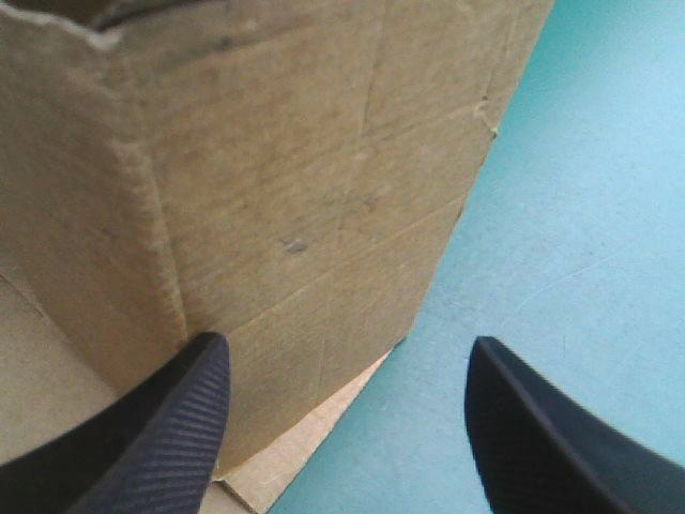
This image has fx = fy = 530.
What side-to-side motion aligns the claw with the brown cut-board box at (248, 170)?
Answer: left by 0.02 meters
